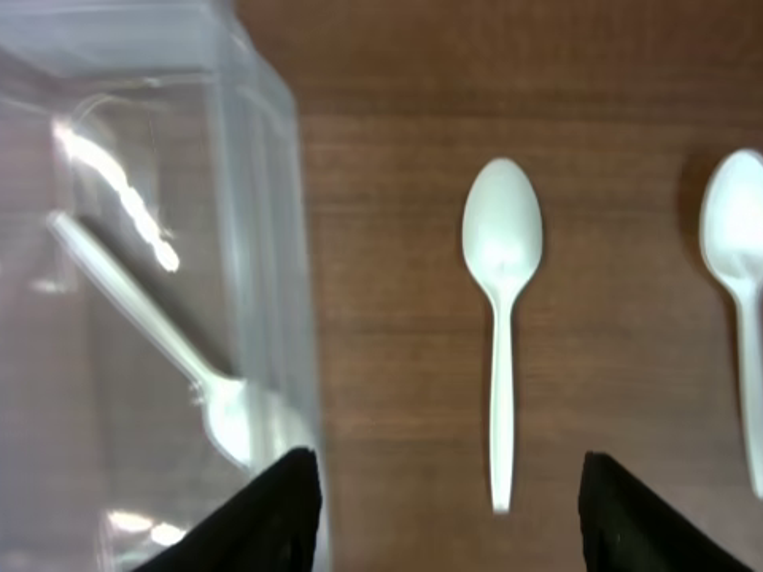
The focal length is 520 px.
**Question:** The white spoon seen at [501, 212] — how far ahead of the fingertips along the approach axis?
A: 6.1 in
B: 4.1 in
**Answer:** A

**Question:** Left/right offset of the white spoon seen at [501, 212] with respect to the end effector?
A: 0.9 in to the left
B: 0.9 in to the right
**Answer:** B

